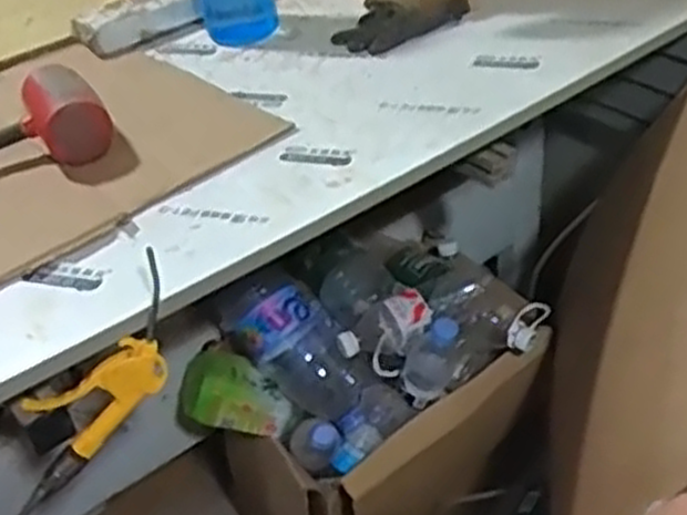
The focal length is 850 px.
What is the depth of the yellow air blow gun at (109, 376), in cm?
79.2
